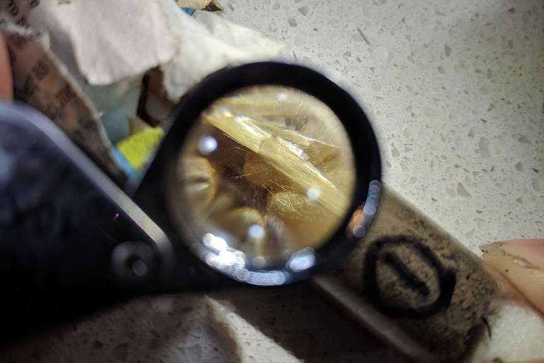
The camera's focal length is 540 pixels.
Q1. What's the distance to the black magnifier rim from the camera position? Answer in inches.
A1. 2.4 inches.

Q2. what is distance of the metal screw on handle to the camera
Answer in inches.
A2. 2.4 inches.

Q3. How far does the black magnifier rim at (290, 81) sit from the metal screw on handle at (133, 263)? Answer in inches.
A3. 1.1 inches.

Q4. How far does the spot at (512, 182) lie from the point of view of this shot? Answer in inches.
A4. 3.6 inches.

